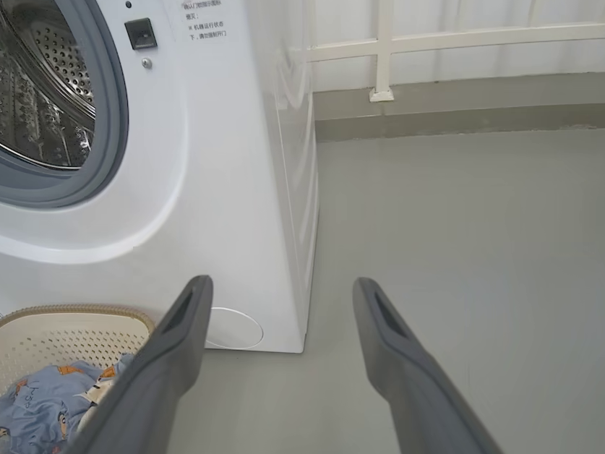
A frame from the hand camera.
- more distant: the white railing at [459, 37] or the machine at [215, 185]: the white railing
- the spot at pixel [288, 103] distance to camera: 38 cm
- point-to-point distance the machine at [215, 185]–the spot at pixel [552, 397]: 50 cm
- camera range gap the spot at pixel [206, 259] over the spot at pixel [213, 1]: 17 cm
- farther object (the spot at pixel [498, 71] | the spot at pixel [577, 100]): the spot at pixel [498, 71]
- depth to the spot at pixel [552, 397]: 48 cm
